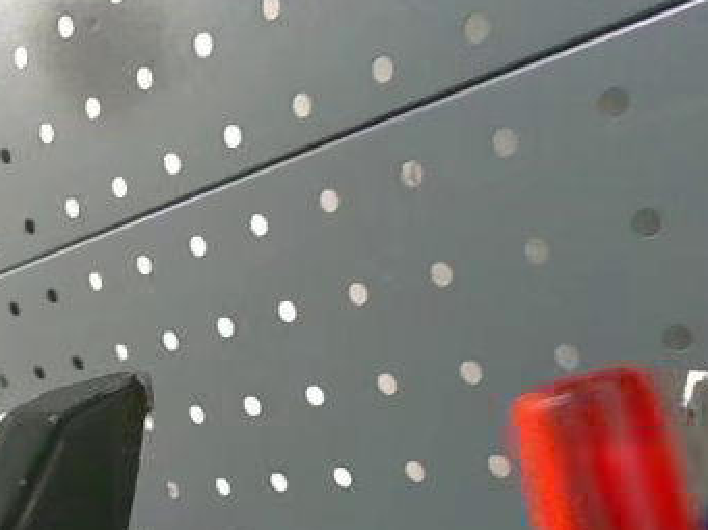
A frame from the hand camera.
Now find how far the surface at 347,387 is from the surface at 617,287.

Approx. 2.9 inches.

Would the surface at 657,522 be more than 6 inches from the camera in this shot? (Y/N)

N.

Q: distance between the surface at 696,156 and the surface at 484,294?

Approx. 2.1 inches.

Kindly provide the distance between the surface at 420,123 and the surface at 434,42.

Approx. 0.7 inches.

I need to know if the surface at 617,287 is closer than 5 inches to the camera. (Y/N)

N.

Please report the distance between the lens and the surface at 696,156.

Approx. 6.3 inches.

